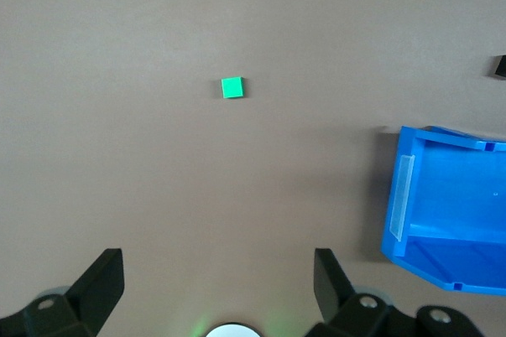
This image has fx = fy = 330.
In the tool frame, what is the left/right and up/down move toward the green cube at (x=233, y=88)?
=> left by 0.1 inches, up by 5.2 inches
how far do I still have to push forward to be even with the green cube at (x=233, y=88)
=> 16.9 inches
